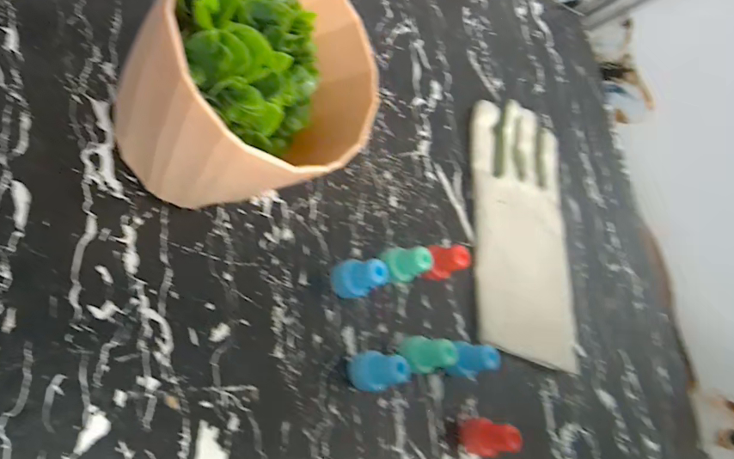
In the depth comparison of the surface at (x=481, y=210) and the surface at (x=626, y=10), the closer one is the surface at (x=481, y=210).
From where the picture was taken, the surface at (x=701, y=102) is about 33 inches away.
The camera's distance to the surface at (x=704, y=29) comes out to 33 inches.
